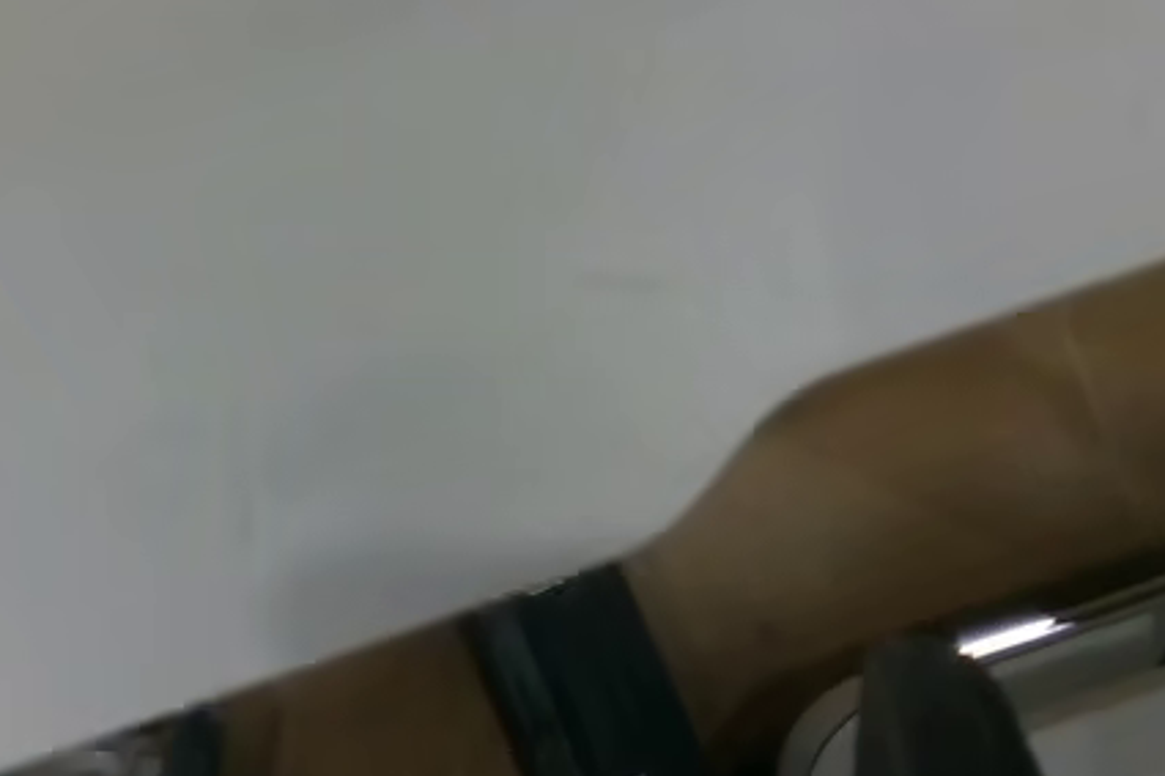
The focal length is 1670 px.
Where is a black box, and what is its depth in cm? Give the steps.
Pixel: (571, 717)
Edge pixels: (517, 756), (676, 689)
Span in the image = √((676 − 517)² + (756 − 689)²) = 173 px
Physical span ≈ 11.9 cm
Depth = focal length × physical span ÷ span in the image = 1670 × 11.9 ÷ 173 = 114.9 cm
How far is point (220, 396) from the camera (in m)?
0.412
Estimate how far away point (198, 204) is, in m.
0.415
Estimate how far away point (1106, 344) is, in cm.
125.1
